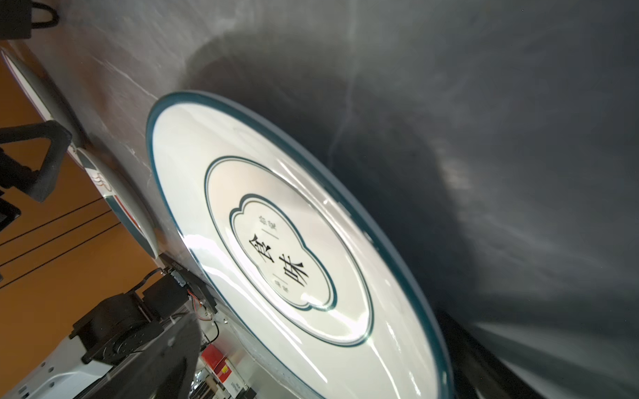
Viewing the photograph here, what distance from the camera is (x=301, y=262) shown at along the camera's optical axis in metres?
0.126

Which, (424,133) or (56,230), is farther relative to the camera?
(56,230)

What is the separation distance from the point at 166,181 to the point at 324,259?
125 millimetres

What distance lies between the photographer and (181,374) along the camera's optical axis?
0.084 m

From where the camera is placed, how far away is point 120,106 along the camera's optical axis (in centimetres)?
21.3

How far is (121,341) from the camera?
1.163 feet

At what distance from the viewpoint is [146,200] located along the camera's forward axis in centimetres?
34.0

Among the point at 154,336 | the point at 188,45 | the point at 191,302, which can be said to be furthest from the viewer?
the point at 191,302

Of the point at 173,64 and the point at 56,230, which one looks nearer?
the point at 173,64

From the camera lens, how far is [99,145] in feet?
1.185

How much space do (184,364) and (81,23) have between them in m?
0.241

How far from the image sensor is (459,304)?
0.299ft

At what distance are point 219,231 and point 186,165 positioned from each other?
0.188ft

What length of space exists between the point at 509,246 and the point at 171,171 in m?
0.174

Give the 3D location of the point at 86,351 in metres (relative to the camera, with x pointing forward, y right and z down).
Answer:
(0.334, -0.332, 0.203)

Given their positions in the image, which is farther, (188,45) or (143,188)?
(143,188)

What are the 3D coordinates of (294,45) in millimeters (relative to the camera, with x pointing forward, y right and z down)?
(77, -9, -48)

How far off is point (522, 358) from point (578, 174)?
6.8 cm

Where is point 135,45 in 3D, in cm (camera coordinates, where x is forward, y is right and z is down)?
(14.0, -11.4, -8.9)

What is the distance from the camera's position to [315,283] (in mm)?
128

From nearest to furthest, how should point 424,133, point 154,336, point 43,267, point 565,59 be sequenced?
point 565,59 < point 424,133 < point 154,336 < point 43,267

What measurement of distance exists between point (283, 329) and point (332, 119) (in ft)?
0.552

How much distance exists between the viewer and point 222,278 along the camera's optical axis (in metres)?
0.215
